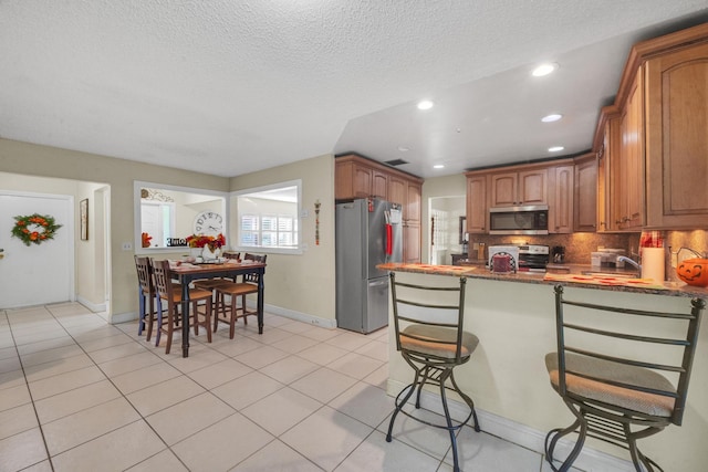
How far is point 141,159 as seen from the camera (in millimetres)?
4234

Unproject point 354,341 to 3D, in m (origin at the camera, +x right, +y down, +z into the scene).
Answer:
(0.01, 1.28, 3.54)

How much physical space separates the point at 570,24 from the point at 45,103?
12.9ft

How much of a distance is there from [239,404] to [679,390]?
2.47 m

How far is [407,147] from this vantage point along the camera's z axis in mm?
3742

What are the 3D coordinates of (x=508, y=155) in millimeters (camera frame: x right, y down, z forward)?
(2165, -1133, 4066)

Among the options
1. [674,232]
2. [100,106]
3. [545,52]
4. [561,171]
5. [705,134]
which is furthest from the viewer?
[561,171]

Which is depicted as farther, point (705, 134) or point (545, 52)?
point (545, 52)

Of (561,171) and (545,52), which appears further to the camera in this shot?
(561,171)

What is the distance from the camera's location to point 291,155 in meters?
4.07

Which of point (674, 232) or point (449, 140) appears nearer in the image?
point (674, 232)

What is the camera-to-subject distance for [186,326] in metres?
3.03

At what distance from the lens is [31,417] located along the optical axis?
6.63ft

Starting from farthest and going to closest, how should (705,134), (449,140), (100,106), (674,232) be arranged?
(449,140) → (100,106) → (674,232) → (705,134)

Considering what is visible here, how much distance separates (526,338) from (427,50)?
187cm

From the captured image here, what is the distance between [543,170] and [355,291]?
3.26m

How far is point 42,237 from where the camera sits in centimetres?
502

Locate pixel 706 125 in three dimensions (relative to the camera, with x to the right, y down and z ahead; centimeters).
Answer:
(178, -56, 146)

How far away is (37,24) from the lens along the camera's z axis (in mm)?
1583

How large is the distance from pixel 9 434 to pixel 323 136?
3.37 meters

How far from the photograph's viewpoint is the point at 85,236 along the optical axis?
16.7ft

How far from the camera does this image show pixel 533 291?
174cm

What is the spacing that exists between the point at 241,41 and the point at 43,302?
6325mm
